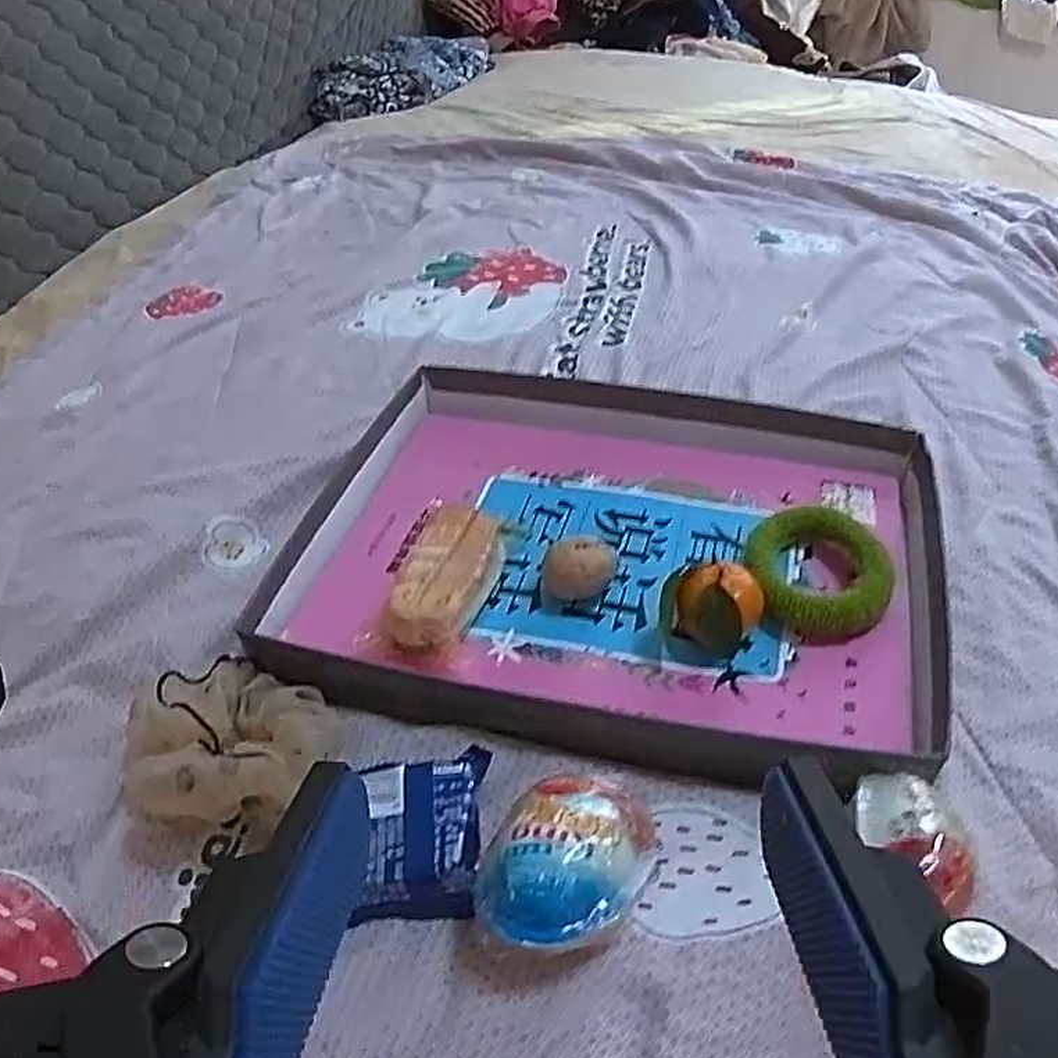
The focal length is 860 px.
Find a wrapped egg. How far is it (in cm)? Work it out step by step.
Location: (565, 857)
Edges: (498, 834), (632, 901)
Size in the image = √((632 - 498)² + (901 - 834)²) = 150 px
True size ≈ 4.6 cm
Depth = focal length × true size / size in the image = 860 × 4.6 / 150 = 26.4 cm
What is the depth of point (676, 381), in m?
0.542
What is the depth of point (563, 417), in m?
0.497
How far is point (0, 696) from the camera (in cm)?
15.2
